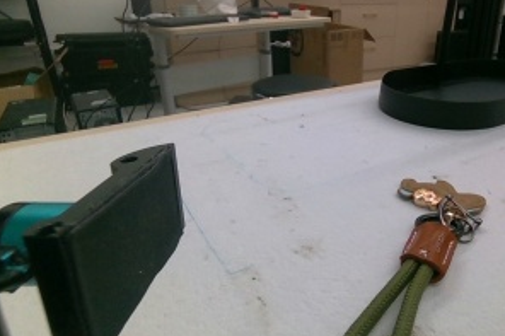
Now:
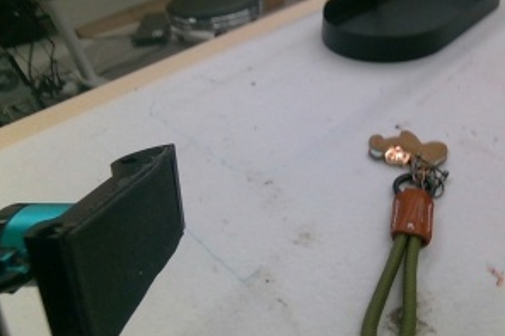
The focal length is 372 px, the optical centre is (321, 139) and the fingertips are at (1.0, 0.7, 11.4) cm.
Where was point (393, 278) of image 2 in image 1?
[389, 304]
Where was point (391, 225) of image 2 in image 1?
[402, 253]
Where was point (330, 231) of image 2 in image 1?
[335, 249]
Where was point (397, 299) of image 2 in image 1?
[391, 327]
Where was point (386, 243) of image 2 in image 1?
[393, 270]
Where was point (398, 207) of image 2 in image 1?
[414, 237]
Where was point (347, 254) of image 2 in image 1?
[346, 273]
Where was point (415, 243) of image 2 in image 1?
[425, 271]
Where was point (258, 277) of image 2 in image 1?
[246, 273]
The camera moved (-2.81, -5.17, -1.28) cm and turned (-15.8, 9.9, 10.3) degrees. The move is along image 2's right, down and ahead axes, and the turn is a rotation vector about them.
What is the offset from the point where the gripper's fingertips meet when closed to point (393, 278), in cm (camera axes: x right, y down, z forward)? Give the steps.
Same point in image 1: (389, 304)
Lens distortion: small
Without the rotation = (389, 304) rotated by (15.8, -9.9, -10.3) degrees = (338, 183)
Disparity in y = 183 - 278 = -95 px
Pixels from centre = 183 - 139 = 44 px
Depth = (focal length × move down - pixels from centre × move ahead) / disparity = (372 × (-5.17) - 44 × (-1.28)) / (-95) = (-1923.24 - (-56.32)) / (-95) = -1866.92 / (-95) = 19.7 cm
Right of the camera = (x - centre x) × depth / focal length = (393 - 321) × 19.7 / 372 = 3.8 cm
Down from the camera = (y - centre y) × depth / focal length = (278 - 139) × 19.7 / 372 = 7.4 cm
From the fingertips = (right, down, depth) - fingertips = (3.8, 7.4, 19.7) - (1.0, 0.7, 11.4) = (2.8, 6.7, 8.3) cm
If I closed now, would that point be between the fingertips? no
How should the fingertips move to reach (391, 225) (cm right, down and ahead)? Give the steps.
Same point in image 1: (402, 253)
Lens distortion: small
Without the rotation = (402, 253) rotated by (15.8, -9.9, -10.3) degrees = (343, 136)
Disparity in y = 136 - 225 = -89 px
Pixels from centre = 136 - 139 = -3 px
Depth = (focal length × move down - pixels from centre × move ahead) / disparity = (372 × (-5.17) - (-3) × (-1.28)) / (-89) = (-1923.24 - 3.84) / (-89) = -1927.08 / (-89) = 21.7 cm
Right of the camera = (x - centre x) × depth / focal length = (391 - 321) × 21.7 / 372 = 4.1 cm
Down from the camera = (y - centre y) × depth / focal length = (225 - 139) × 21.7 / 372 = 5.0 cm
From the fingertips = (right, down, depth) - fingertips = (4.1, 5.0, 21.7) - (1.0, 0.7, 11.4) = (3.1, 4.3, 10.3) cm
If I closed now, would that point be between the fingertips? no
